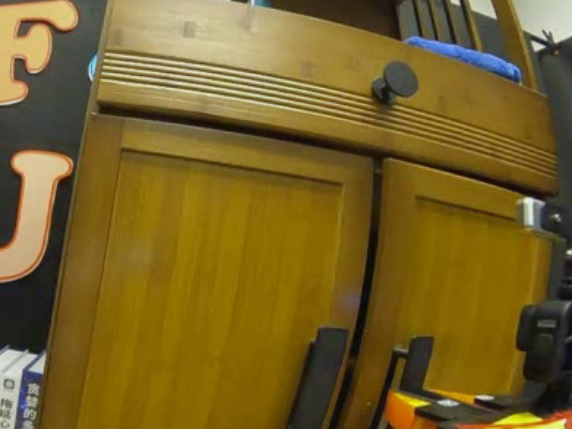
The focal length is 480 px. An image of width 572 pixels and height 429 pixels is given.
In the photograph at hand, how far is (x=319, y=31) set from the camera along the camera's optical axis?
1.481 ft

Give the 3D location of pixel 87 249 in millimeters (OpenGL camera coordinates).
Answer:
(-161, -33, -355)

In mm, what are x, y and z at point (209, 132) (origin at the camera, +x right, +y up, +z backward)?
(-64, 81, -399)

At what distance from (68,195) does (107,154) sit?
544mm

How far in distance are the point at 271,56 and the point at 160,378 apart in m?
0.346

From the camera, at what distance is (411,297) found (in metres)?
0.413

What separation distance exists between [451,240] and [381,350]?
12.9 cm

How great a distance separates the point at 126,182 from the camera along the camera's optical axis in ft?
1.221

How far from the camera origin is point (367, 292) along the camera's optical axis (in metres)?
0.459

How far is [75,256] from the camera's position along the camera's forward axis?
0.351m

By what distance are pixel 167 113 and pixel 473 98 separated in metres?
0.351

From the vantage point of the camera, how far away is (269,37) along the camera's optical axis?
1.413 ft

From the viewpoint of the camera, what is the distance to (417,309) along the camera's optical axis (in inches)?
16.25

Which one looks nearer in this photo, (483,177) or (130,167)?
(130,167)

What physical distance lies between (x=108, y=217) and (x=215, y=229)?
92mm

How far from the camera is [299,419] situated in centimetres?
37.8

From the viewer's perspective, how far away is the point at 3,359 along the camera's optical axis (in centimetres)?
55.8

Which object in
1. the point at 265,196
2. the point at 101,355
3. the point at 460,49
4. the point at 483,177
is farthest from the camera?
the point at 460,49

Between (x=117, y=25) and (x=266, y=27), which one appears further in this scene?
(x=266, y=27)

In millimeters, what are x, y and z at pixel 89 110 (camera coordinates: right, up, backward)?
(-165, 105, -372)

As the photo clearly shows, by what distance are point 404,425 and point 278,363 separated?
0.458 feet

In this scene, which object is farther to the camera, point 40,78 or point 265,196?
point 40,78

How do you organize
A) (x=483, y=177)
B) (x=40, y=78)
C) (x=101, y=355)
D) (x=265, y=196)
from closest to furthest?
(x=101, y=355) → (x=265, y=196) → (x=483, y=177) → (x=40, y=78)
